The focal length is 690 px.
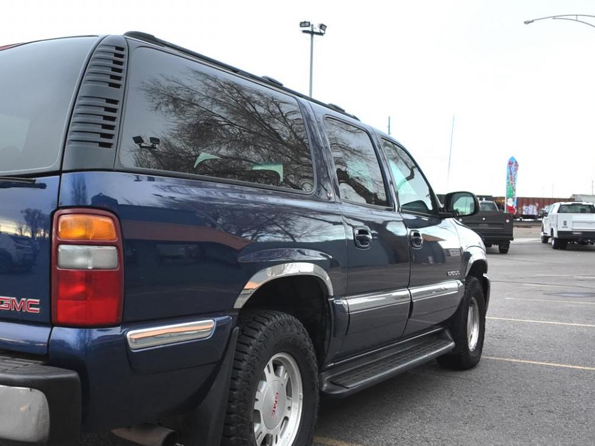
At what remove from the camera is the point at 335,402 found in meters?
4.88

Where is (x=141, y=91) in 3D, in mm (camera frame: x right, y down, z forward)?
(-616, -523, 2690)

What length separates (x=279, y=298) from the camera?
11.3 ft

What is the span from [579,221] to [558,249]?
1481 millimetres

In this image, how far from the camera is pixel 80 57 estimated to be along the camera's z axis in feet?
8.64

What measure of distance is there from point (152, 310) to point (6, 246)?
1.87 feet

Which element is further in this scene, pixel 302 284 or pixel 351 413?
pixel 351 413

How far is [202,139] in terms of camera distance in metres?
2.93

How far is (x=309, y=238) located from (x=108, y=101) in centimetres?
130

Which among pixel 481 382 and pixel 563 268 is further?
pixel 563 268

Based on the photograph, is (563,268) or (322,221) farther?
(563,268)

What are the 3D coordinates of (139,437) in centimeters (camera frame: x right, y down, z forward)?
(-64, 87, 276)

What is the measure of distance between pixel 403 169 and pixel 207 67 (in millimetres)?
2367

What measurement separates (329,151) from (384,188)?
749 millimetres

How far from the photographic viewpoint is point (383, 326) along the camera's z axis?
433cm

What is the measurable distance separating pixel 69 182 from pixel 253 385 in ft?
3.92

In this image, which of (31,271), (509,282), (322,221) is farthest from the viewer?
(509,282)

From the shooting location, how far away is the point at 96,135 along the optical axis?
7.96 ft

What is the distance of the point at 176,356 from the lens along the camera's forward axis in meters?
2.55

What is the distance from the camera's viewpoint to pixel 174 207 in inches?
101

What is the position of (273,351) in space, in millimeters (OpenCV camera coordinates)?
(-112, 573, 3095)

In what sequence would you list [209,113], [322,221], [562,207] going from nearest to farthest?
[209,113]
[322,221]
[562,207]

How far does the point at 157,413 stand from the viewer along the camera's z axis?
2.54 m
